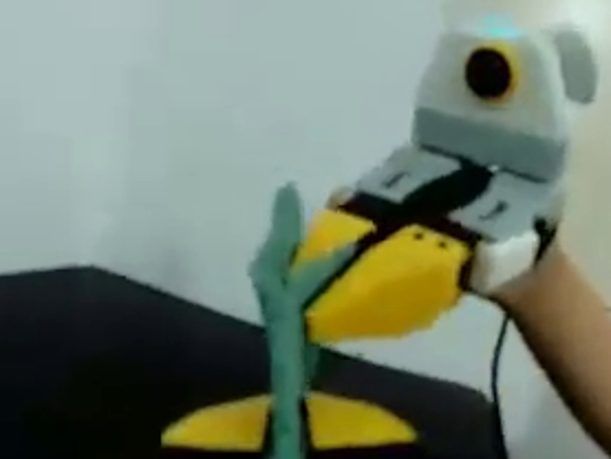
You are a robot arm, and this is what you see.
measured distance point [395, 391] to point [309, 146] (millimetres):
364
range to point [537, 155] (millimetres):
189
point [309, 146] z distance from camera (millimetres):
672
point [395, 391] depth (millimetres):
556
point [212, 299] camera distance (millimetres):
725
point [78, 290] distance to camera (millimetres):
629
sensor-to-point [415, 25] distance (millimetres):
620
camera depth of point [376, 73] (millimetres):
640
